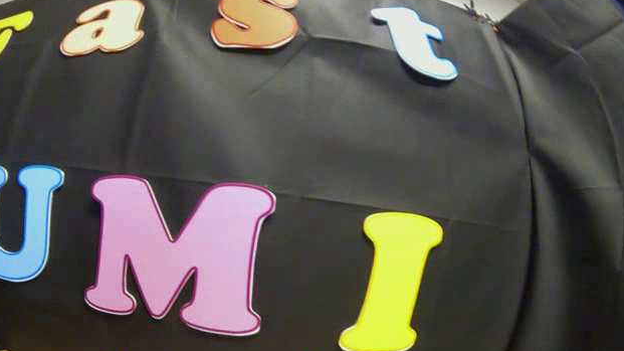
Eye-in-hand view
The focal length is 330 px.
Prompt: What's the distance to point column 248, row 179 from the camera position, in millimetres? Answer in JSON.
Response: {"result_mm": 569}

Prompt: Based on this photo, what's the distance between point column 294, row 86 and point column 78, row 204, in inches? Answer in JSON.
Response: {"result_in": 20.3}

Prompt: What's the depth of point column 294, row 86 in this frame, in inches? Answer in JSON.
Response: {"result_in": 25.0}

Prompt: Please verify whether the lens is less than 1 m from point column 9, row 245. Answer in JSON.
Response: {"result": true}

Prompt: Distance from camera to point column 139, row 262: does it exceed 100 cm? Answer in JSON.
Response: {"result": false}

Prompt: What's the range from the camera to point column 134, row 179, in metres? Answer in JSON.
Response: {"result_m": 0.537}

